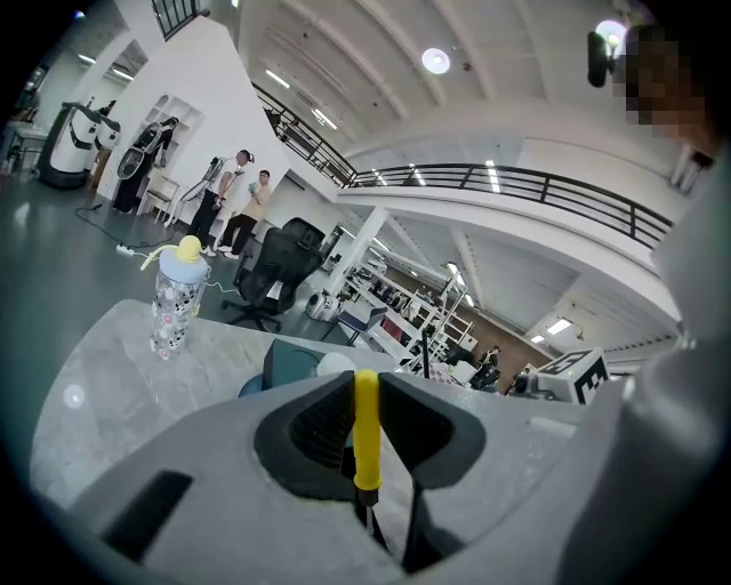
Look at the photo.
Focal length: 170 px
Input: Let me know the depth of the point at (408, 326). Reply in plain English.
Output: 2.36 meters from the camera.
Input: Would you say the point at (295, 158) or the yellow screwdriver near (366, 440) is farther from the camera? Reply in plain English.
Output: The point at (295, 158), it's more distant.
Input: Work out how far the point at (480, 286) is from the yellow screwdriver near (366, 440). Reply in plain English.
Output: Estimated: 5.24 meters.
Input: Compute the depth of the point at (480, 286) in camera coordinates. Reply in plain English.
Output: The camera is 4.26 meters from the point at (480, 286).
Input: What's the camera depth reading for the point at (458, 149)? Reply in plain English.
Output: 4.06 meters from the camera.
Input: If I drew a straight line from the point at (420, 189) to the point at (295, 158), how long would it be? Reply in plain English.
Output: About 3.48 meters, straight-line.
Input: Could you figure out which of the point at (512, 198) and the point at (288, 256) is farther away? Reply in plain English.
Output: Looks like the point at (512, 198).
